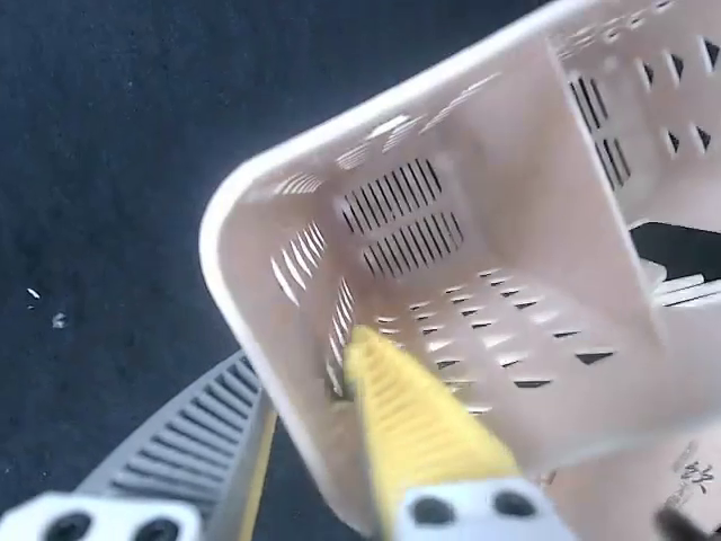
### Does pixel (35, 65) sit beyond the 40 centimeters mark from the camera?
No.

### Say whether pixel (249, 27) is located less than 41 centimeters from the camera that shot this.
Yes.

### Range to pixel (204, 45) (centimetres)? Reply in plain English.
That's 23.4 centimeters.

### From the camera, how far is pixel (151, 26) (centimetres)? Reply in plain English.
23.3 centimeters.

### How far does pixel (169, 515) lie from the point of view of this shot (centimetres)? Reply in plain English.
7.1 centimeters, roughly.

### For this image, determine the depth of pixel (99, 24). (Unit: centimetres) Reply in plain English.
I'd say 23.4 centimeters.

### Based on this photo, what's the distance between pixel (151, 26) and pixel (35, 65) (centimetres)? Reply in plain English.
It's about 5.9 centimeters.

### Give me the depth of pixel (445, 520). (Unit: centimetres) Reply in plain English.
7.7 centimeters from the camera.

